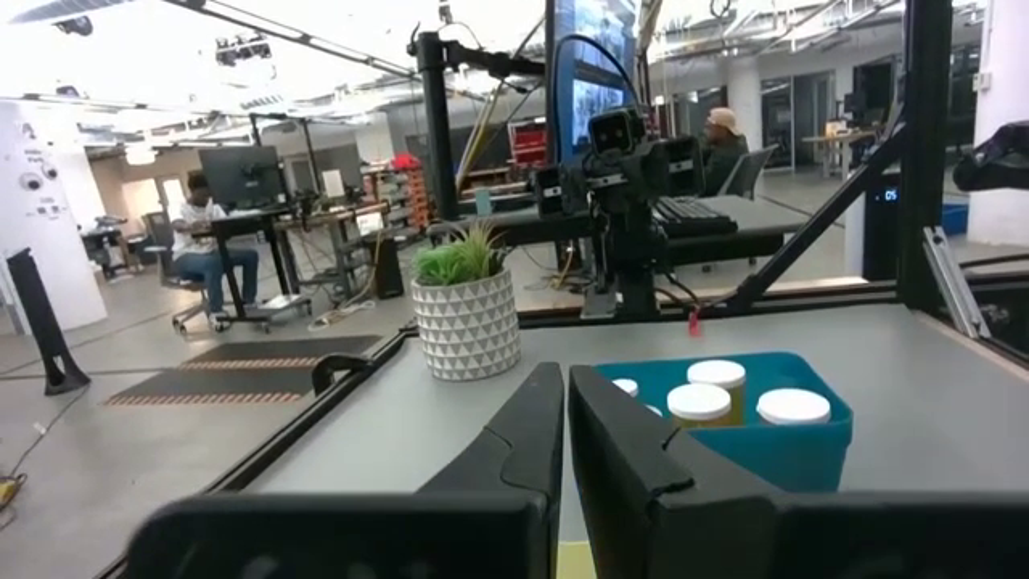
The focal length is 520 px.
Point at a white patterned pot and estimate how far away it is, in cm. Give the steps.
Position in the image: (467, 314)
Edge pixels: (421, 334), (516, 320)
Span in pixels = √((516 − 421)² + (334 − 320)²) = 96 px
Physical span ≈ 10.4 cm
Distance from the camera = focal length × physical span / span in pixels = 520 × 10.4 / 96 = 56.3 cm
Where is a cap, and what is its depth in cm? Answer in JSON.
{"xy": [716, 375], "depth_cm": 36.1}
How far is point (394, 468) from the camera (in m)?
0.412
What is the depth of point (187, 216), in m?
3.362
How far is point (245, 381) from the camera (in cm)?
256.8
